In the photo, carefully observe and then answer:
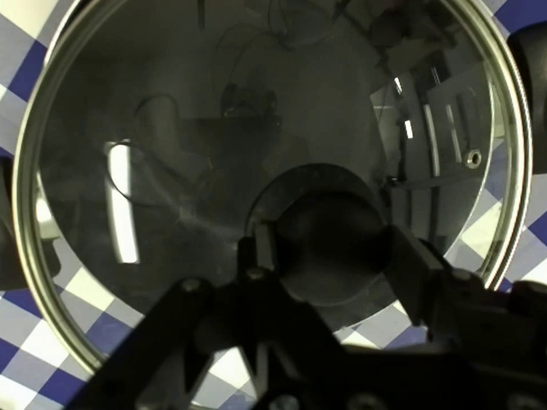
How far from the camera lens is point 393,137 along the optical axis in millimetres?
209

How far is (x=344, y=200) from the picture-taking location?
16.1 cm

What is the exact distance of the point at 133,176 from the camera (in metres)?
0.187

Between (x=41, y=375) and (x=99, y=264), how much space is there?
1.025 ft

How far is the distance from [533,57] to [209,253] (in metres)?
0.187

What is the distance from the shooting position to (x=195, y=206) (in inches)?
7.72

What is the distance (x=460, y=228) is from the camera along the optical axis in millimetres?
226

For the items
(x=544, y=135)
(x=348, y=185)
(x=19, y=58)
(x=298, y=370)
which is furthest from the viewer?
(x=19, y=58)

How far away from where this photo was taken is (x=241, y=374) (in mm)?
434

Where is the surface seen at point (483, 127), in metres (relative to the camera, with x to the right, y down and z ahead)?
(0.104, -0.039, 0.214)

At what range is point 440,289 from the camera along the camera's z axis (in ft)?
0.409

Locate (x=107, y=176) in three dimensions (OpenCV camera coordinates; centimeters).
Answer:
(-7.5, -1.3, 18.5)

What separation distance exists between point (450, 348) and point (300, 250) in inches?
2.59

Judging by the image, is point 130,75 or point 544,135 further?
point 544,135

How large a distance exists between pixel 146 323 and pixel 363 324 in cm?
34.9

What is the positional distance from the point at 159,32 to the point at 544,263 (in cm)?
39.6

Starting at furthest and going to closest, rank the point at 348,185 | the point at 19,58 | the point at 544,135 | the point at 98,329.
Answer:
the point at 98,329 → the point at 19,58 → the point at 544,135 → the point at 348,185

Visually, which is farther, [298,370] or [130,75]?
[130,75]

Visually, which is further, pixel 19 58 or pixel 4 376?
pixel 4 376

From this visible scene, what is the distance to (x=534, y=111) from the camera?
0.221 m

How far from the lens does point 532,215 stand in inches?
14.86

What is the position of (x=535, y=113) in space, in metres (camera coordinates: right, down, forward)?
(0.133, -0.047, 0.221)

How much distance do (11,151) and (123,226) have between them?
214mm
